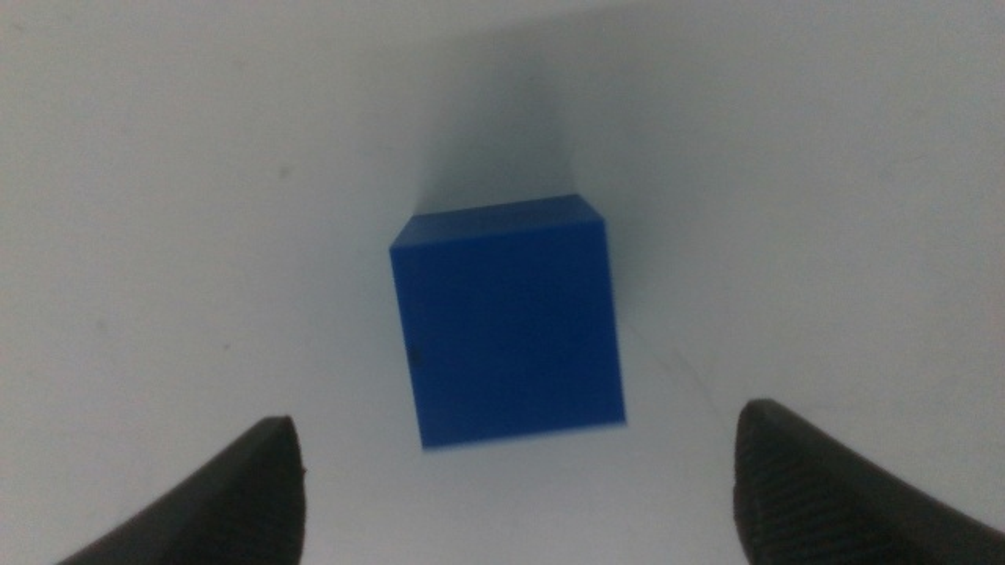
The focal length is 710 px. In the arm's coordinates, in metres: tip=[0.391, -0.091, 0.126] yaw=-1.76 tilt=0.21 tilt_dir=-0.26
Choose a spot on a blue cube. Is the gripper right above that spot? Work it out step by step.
Blue cube: at (506, 322)
Spot straight below the gripper: (521, 372)
Offset right in the image ≈ -0.003 m
Offset up in the image ≈ 0.013 m
Image right, in the arm's axes = (cos(yaw), sin(yaw)) = (cos(-1.76), sin(-1.76)) = (-0.188, -0.982)
Image up, in the arm's axes = (-sin(yaw), cos(yaw)) = (0.982, -0.188)
Move = offset right * image right + offset up * image up = -0.003 * (-0.188, -0.982) + 0.013 * (0.982, -0.188) = (0.013, 0.001) m
Goal = tip + move = (0.391, -0.091) + (0.013, 0.001) = (0.404, -0.090) m
Length of the move = sqrt(0.013^2 + 0.001^2) = 0.013 m
Lined up (within 0.02 m)? 0.013 < 0.02, so yes
